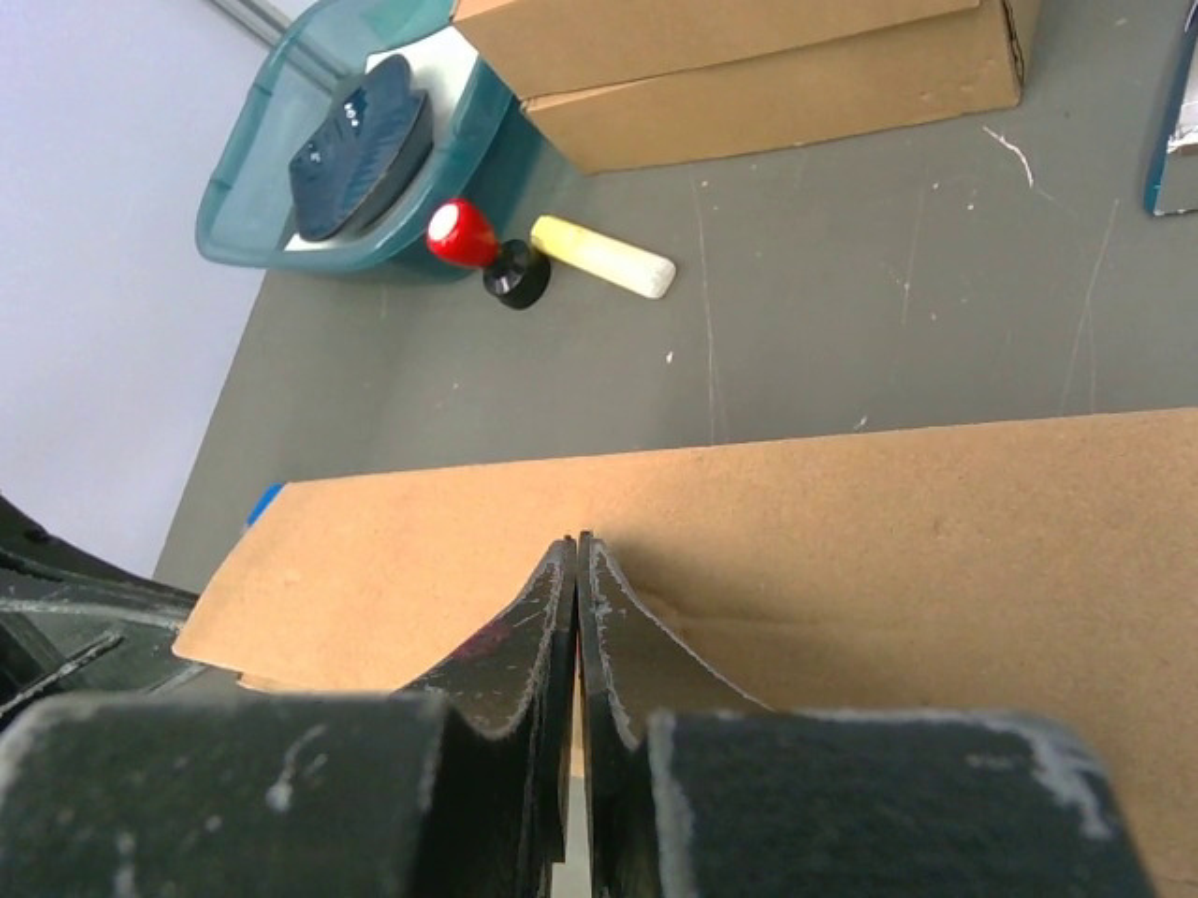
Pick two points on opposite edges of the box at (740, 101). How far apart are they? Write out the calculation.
Real size: about 25.7 cm
Opposite edges: (550, 138), (1028, 47)
Size in pixels = sqrt((1028 - 550)^2 + (138 - 47)^2) = 487 px
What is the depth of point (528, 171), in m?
0.511
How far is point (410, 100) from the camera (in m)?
0.521
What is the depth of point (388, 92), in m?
0.547
